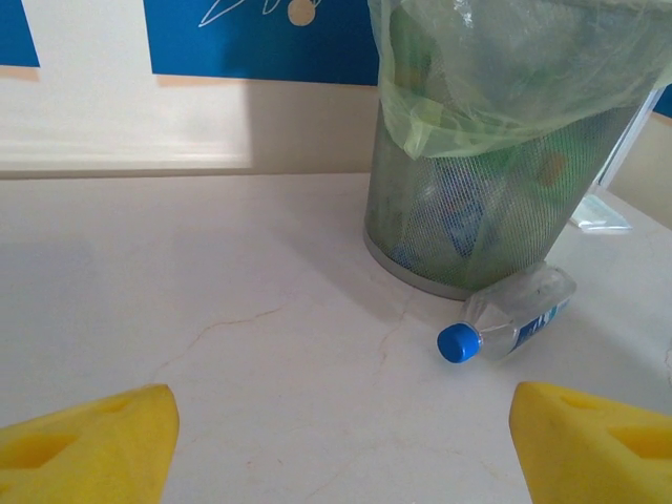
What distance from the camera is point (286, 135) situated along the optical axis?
62.1 cm

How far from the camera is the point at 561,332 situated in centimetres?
41.6

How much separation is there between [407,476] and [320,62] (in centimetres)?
51.4

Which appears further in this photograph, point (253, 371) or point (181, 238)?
point (181, 238)

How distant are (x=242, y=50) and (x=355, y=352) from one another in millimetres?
415

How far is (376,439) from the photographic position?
0.299 meters

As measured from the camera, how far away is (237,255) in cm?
45.2

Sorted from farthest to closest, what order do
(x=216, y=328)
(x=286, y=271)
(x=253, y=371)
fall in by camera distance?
(x=286, y=271)
(x=216, y=328)
(x=253, y=371)

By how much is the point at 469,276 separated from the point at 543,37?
0.734 feet

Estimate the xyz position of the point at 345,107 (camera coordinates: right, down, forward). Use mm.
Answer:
(14, -217, 622)

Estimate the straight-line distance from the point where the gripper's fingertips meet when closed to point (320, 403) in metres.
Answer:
0.239

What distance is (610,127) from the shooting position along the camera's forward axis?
339mm

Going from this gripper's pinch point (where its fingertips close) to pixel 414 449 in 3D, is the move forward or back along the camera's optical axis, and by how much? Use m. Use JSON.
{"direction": "forward", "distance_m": 0.202}

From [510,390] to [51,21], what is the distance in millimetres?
616

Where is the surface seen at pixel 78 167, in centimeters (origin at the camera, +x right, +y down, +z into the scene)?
(-35.5, -11.5, 56.2)

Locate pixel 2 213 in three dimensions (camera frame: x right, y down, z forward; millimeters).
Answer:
(-375, -42, 459)

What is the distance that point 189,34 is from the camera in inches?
20.03

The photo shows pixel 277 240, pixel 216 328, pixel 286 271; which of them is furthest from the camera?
pixel 277 240

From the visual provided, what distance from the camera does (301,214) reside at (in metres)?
0.538

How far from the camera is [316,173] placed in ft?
2.100

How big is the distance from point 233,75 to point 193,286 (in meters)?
0.307

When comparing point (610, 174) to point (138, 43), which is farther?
point (610, 174)

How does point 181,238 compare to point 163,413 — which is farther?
point 181,238

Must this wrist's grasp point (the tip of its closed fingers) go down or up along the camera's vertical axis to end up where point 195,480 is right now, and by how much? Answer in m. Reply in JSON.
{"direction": "down", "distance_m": 0.111}

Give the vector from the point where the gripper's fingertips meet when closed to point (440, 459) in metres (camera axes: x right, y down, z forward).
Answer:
(0.072, 0.113, 0.199)

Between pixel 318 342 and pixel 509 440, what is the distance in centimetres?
16.9

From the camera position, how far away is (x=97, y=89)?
516 millimetres
